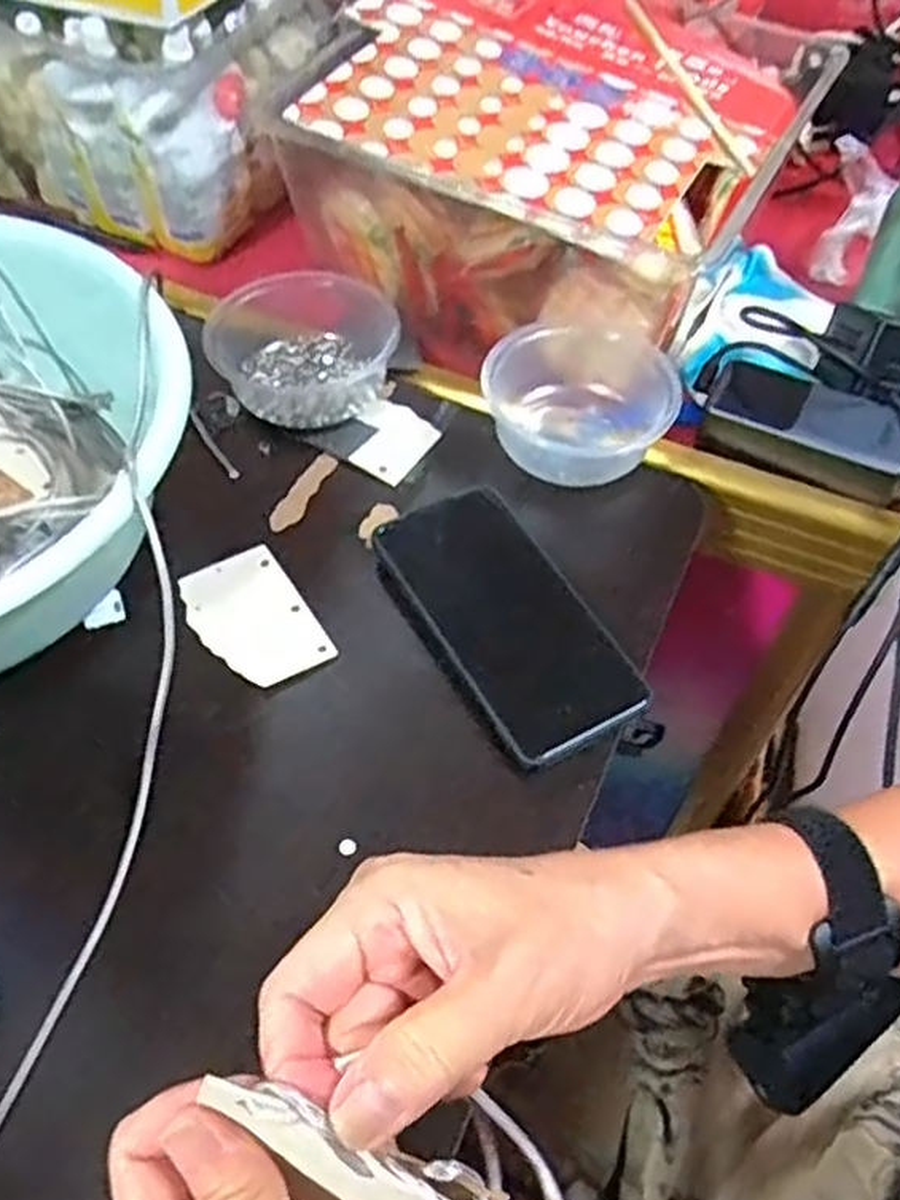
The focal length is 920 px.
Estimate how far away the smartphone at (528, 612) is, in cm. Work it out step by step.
Edges: (421, 507), (592, 741)
Real size across the view ≈ 15.1 cm
Size in the image = √((592 - 421)² + (741 - 507)²) = 290 px
Depth = focal length × real size / size in the image = 920 × 15.1 / 290 = 47.9 cm
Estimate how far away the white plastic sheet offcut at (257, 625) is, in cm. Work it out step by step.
Edges: (213, 563), (290, 679)
Real size across the view ≈ 7.3 cm
Size in the image = √((290 - 213)² + (679 - 563)²) = 139 px
Depth = focal length × real size / size in the image = 920 × 7.3 / 139 = 48.3 cm
